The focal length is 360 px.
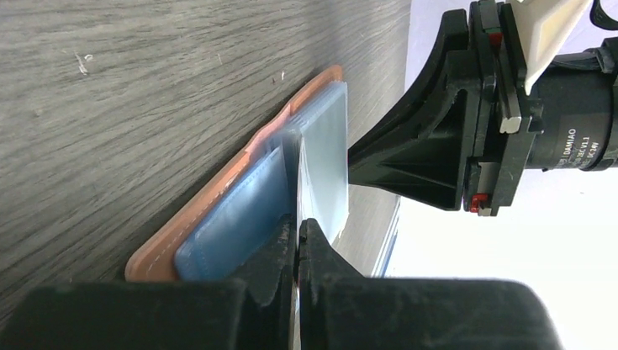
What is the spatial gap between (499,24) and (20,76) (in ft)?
0.585

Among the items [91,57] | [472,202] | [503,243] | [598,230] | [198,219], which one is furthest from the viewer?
[503,243]

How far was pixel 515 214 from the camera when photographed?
56.4cm

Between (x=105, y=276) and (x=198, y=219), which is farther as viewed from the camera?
(x=198, y=219)

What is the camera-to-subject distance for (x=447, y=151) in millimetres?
198

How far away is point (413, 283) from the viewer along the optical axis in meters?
0.034

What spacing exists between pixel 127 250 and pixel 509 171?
0.165 meters

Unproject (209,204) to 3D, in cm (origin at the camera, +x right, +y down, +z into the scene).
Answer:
(-3.1, 0.9, 11.3)

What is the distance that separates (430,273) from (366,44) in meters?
0.521

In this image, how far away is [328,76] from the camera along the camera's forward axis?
20.1 cm

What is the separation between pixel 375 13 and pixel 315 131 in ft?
0.569

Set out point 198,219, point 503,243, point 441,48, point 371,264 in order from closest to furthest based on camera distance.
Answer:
point 198,219 → point 441,48 → point 371,264 → point 503,243

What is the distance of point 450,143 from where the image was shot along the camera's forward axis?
191 mm

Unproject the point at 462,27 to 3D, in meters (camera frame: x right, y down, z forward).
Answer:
(0.073, -0.070, 0.173)

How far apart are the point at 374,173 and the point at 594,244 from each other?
1.631 feet

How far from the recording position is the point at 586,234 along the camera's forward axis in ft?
1.752

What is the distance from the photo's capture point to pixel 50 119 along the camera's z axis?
6.9 cm

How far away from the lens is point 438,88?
0.569 feet

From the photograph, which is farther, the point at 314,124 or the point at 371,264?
the point at 371,264

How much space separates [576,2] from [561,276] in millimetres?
593

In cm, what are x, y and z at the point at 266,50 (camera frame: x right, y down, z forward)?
(-1.7, -4.9, 14.2)

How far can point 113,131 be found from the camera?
82mm
